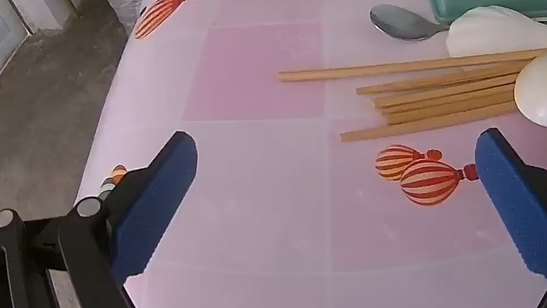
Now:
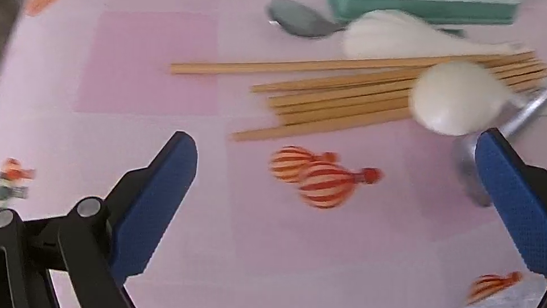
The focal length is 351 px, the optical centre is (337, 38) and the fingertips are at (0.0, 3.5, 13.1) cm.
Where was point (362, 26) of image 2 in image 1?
[464, 24]
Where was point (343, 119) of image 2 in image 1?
[448, 116]
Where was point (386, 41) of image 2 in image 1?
[488, 37]
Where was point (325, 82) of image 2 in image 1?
[429, 81]
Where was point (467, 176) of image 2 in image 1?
out of view
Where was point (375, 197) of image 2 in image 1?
[478, 193]
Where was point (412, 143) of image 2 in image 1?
[519, 137]
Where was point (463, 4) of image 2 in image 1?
out of view
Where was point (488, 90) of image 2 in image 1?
out of view
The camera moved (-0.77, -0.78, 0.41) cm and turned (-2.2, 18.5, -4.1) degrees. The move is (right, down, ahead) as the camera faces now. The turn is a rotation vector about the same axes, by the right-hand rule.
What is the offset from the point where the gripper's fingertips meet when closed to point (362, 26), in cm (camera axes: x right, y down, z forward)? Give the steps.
In image 1: (464, 24)
Lens distortion: too large to triangulate
Depth by eye ≈ 26.7 cm
Right of the camera = (x - centre x) · depth / focal length = (362 - 337) · 26.7 / 351 = 1.9 cm
Down from the camera = (y - centre y) · depth / focal length = (26 - 38) · 26.7 / 351 = -0.9 cm
From the fingertips = (right, down, depth) - fingertips = (1.9, -0.9, 26.7) - (0.0, 3.5, 13.1) = (1.9, -4.4, 13.6) cm
Would the fingertips close on that exact spot? no
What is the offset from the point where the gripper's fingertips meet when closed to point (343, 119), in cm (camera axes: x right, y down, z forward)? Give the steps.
In image 1: (448, 116)
Lens distortion: too large to triangulate
Depth by eye ≈ 21.6 cm
Right of the camera = (x - centre x) · depth / focal length = (343 - 337) · 21.6 / 351 = 0.4 cm
Down from the camera = (y - centre y) · depth / focal length = (119 - 38) · 21.6 / 351 = 5.0 cm
From the fingertips = (right, down, depth) - fingertips = (0.4, 5.0, 21.6) - (0.0, 3.5, 13.1) = (0.4, 1.5, 8.5) cm
Would the fingertips close on that exact spot? no
